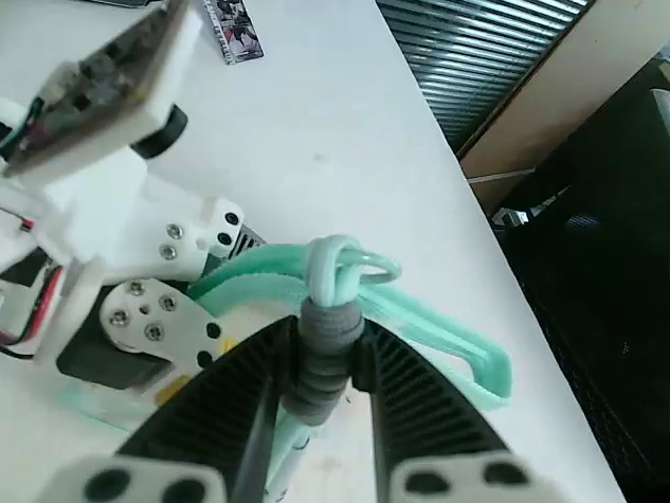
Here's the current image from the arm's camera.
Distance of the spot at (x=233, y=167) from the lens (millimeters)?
I'd say 433 millimeters.
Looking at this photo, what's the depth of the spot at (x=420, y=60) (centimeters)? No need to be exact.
Maybe 102 centimeters.
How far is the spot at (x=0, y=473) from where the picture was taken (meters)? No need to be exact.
About 0.26 meters.
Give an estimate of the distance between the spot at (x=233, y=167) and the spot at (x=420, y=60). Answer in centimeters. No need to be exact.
They're about 73 centimeters apart.
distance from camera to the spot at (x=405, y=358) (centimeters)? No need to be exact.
Close to 12 centimeters.
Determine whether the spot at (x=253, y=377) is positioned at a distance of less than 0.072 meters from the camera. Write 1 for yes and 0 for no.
0
